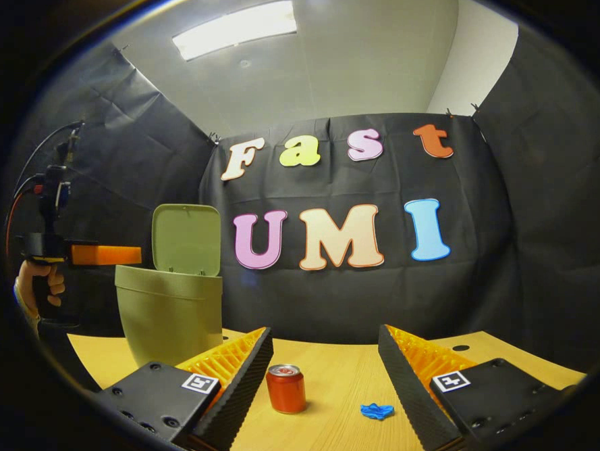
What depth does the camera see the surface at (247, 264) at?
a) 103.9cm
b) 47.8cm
a
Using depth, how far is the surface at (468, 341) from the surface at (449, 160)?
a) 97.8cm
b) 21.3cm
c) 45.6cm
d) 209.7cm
a
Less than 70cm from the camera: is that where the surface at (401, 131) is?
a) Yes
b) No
b
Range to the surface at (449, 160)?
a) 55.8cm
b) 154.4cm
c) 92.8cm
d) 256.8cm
c
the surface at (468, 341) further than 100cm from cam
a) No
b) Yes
a
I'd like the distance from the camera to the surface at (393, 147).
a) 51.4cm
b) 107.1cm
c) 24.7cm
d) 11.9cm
b
